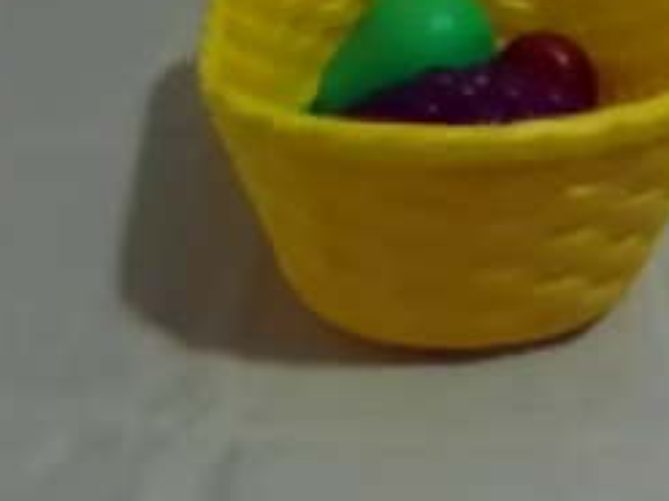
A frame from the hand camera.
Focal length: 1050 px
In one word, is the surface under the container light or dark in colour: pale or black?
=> Pale
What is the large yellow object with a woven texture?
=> It is a yellow basket.
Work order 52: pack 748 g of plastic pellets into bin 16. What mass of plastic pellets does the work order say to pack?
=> 748 g
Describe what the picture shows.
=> A yellow basket holding green, purple and dark red toy-like items sits on a pale grey surface, casting a shadow to its left.
What's the range from the camera to the small red fruit at [551, 60]? I need it in m. Digits only.
=> 0.454
